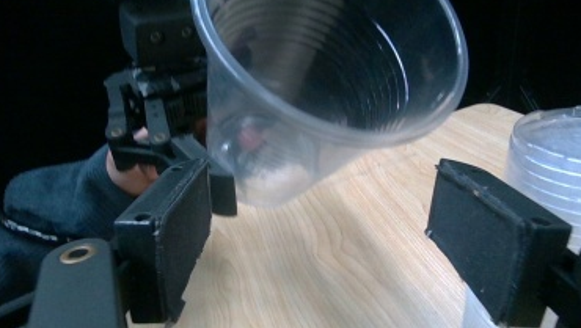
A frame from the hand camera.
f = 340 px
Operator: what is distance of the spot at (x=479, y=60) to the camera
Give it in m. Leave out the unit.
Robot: 1.22
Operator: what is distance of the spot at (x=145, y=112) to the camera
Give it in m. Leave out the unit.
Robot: 0.18
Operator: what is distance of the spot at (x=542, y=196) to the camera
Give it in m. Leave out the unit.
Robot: 0.13
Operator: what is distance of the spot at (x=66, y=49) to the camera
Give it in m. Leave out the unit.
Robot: 0.78
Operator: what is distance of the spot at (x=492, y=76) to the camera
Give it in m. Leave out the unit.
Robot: 1.27
